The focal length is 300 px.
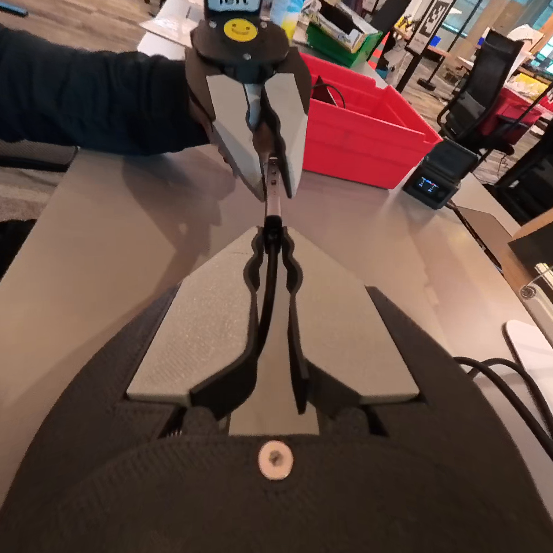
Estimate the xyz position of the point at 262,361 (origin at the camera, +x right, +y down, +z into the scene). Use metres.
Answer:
(-0.011, 0.066, 0.240)

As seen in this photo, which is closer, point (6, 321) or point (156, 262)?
point (6, 321)

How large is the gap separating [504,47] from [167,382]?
2.82m

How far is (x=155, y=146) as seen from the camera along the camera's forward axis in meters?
0.32

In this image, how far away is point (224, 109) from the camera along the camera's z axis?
194 millimetres

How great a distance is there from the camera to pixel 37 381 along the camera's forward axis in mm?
183

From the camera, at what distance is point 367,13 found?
2.23m

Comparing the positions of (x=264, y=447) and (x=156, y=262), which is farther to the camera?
(x=156, y=262)

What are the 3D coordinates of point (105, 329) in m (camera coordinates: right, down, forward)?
(-0.122, 0.037, 0.214)

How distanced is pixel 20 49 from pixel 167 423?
1.302ft

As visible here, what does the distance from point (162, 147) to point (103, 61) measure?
0.300ft

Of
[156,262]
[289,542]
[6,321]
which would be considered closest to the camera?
[289,542]

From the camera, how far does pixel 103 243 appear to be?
0.26 meters

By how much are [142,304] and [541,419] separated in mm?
388

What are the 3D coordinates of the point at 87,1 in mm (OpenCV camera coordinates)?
(-1740, -2542, 2541)

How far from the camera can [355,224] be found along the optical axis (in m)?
0.40

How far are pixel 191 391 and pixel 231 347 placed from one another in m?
0.01

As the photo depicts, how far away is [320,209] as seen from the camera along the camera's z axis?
398mm

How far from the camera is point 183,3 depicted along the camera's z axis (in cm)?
82.4

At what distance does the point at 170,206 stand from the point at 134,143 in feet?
0.28

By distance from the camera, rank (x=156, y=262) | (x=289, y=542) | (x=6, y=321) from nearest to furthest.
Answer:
(x=289, y=542) → (x=6, y=321) → (x=156, y=262)

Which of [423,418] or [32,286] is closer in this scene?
[423,418]

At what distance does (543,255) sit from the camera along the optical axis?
0.29 metres
